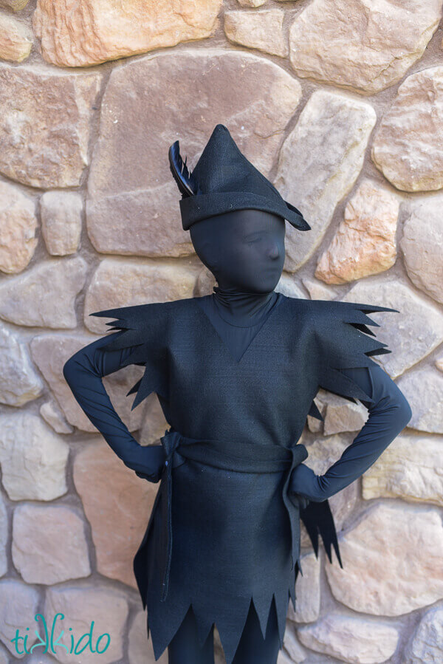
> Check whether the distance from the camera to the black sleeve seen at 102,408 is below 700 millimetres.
No.
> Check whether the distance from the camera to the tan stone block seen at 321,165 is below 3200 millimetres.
Yes.
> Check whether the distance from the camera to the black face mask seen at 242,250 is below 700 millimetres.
No.
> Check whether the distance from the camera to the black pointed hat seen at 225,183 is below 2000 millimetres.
Yes.
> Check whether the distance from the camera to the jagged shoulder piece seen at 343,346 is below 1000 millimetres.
No.
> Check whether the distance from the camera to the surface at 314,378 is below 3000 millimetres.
Yes.
